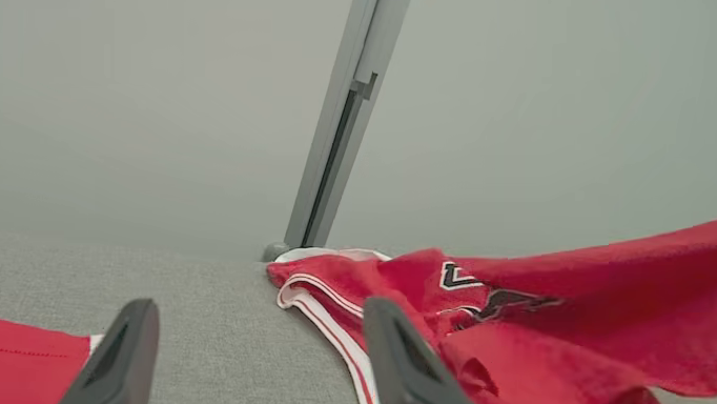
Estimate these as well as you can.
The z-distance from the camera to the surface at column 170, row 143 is 65.8 centimetres.
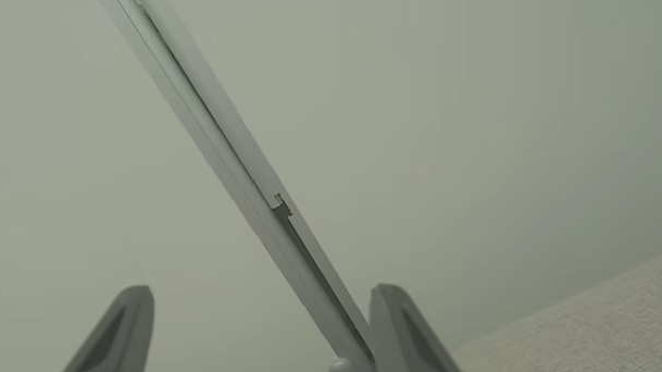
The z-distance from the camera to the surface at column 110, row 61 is 67.8 centimetres.
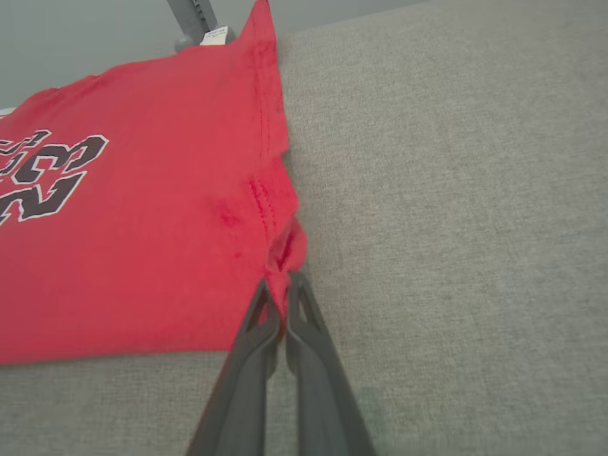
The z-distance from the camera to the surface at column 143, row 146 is 20.3 centimetres.
